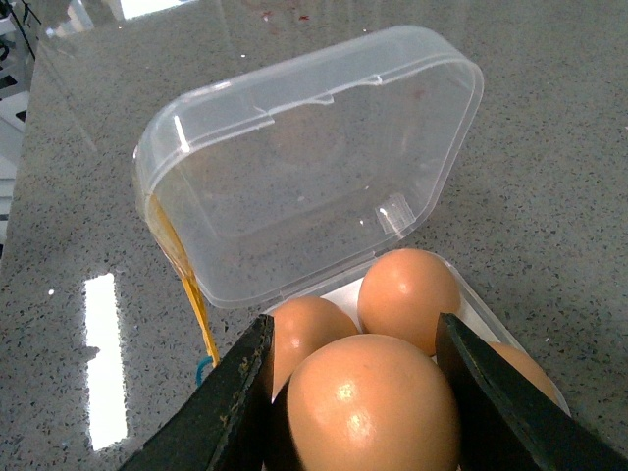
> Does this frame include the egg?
yes
